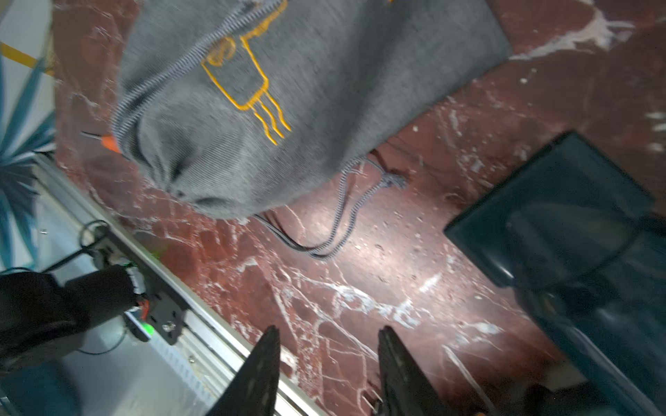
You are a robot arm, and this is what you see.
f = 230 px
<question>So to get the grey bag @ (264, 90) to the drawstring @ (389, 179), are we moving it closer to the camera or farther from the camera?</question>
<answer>farther</answer>
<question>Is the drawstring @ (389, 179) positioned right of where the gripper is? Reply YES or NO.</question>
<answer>YES</answer>
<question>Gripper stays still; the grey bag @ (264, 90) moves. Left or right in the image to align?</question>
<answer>right</answer>
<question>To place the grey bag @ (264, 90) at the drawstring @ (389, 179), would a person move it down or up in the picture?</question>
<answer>down</answer>
